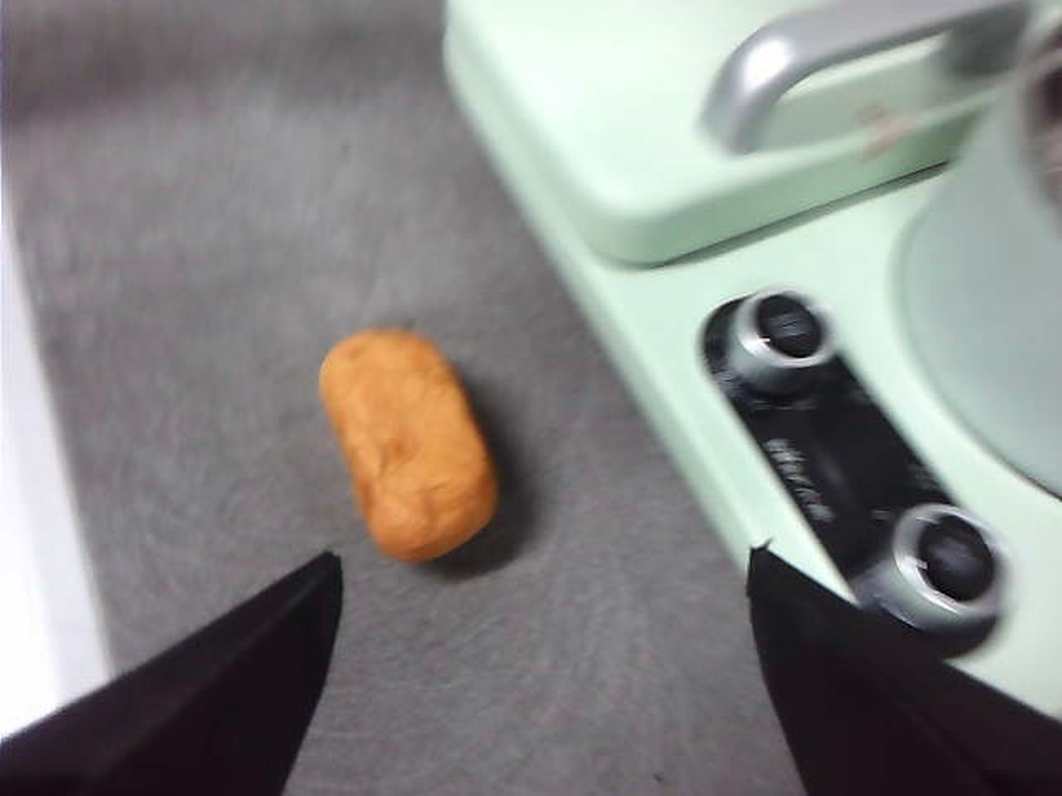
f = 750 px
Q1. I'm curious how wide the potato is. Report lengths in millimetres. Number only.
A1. 45

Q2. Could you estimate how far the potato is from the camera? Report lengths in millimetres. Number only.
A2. 263

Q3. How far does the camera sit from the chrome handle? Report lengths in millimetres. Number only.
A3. 249

